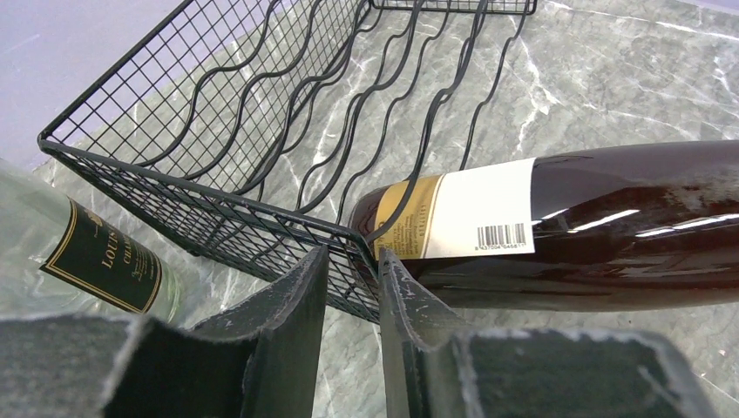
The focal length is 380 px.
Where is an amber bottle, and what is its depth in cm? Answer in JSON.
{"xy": [650, 259], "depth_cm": 13.0}
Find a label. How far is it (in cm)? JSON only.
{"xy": [465, 215], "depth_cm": 16.0}
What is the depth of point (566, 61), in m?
0.355
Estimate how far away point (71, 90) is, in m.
0.431
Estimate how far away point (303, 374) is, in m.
0.092
